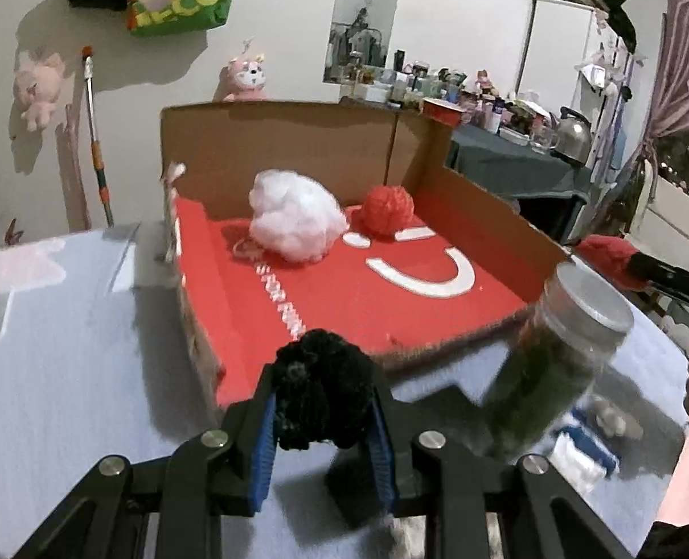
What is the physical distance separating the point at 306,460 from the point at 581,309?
16.8cm

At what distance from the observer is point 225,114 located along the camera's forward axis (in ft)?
1.023

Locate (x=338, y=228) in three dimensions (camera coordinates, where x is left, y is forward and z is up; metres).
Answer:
(0.005, 0.330, 0.049)

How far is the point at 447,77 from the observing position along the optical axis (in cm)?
138.0

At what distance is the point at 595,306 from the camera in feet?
0.459

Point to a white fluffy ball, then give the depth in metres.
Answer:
[292, 223], 0.308 metres

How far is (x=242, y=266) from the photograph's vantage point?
12.45 inches

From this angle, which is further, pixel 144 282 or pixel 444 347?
pixel 144 282

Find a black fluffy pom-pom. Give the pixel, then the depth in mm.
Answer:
(321, 389), 94 mm

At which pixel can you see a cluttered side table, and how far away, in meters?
(509, 158), 1.043 meters

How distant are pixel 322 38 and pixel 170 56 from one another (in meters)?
0.587

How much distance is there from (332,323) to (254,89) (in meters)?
1.105

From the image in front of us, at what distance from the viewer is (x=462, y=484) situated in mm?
62

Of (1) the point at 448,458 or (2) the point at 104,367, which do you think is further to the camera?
(2) the point at 104,367

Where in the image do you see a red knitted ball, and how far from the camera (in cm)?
[387,210], 39.1 cm

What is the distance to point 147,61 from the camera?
875mm

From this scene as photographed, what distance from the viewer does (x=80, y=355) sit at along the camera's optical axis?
0.197 meters

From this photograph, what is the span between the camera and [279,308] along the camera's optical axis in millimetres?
278

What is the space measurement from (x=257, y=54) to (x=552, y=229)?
1.678m

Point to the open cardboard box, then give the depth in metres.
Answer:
(275, 142), 0.358 metres

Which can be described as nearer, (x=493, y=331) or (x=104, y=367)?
(x=104, y=367)

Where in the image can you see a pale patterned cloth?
[8, 403]

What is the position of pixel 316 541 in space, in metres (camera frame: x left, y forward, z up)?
(0.012, 0.143, -0.135)
